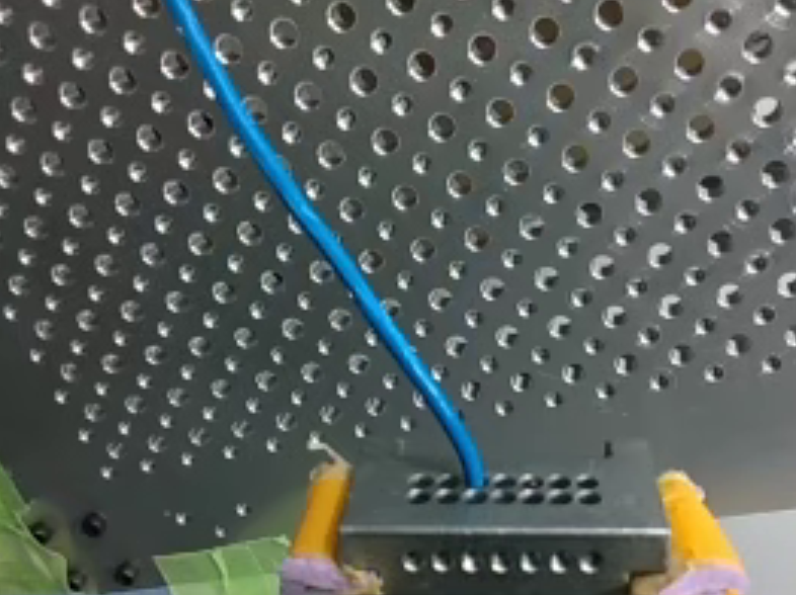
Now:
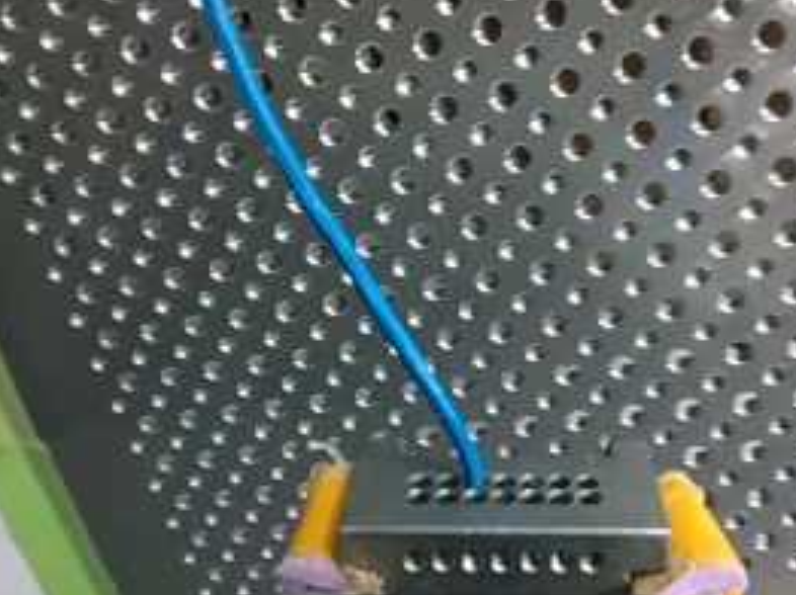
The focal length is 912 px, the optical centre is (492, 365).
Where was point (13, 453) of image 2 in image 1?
out of view
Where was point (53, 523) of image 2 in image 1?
out of view
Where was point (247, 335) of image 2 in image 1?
[112, 171]
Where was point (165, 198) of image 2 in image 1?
[3, 17]
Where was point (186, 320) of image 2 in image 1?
[44, 159]
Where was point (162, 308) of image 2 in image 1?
[16, 148]
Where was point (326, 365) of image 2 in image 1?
[202, 199]
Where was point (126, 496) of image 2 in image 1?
[7, 372]
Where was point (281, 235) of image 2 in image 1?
[134, 49]
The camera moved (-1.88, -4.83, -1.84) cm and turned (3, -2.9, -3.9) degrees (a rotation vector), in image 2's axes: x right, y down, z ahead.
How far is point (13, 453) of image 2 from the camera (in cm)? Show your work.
Match in image 1: out of view, so can't triangulate
Depth by eye ≈ 41.1 cm
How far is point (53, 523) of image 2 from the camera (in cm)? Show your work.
Match in image 1: out of view, so can't triangulate
Depth by eye ≈ 42.7 cm
